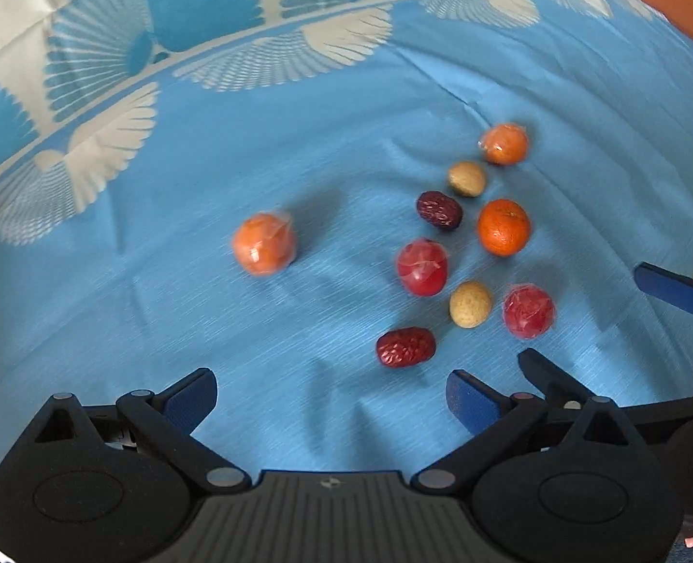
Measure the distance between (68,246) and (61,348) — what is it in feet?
0.31

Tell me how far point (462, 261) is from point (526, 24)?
1.349ft

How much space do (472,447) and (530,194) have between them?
21.9 centimetres

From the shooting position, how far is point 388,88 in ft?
0.95

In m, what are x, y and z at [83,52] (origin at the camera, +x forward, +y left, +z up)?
(0.246, 0.276, 0.246)

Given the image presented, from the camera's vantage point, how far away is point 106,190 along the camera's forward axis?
0.27 m

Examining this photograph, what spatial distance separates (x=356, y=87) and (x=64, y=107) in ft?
1.05

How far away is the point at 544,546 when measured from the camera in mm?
38

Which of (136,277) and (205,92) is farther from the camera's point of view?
(205,92)

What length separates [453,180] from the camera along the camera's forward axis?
23.1 cm

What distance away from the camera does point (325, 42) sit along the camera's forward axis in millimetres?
334

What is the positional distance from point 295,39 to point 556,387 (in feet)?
1.34

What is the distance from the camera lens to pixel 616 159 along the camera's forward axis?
24.3 centimetres

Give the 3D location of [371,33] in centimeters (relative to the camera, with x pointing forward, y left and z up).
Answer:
(33.7, -3.1, 28.1)

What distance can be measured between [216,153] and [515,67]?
31.6 cm

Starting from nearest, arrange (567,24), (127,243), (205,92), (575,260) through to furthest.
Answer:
(575,260), (127,243), (205,92), (567,24)

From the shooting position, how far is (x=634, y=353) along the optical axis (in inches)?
6.81

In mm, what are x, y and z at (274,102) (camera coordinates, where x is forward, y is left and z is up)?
(291, 64, 161)

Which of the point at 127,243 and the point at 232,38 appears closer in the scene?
the point at 127,243

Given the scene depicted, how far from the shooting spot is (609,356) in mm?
176

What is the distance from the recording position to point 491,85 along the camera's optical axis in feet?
0.93

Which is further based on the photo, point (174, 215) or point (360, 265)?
point (174, 215)

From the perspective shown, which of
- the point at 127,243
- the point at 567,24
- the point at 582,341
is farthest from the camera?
the point at 567,24
